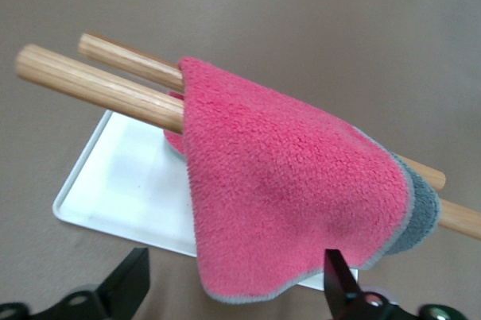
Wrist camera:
Seen from my wrist camera, is the white tray at 124,190 above or below my line, and how far (centimeters)? Positive means up.
2
Guess how far the white tray at 124,190 is from the lens. In centimeters, please.
23
which way to nudge the arm for the white tray at 124,190, left or right
left
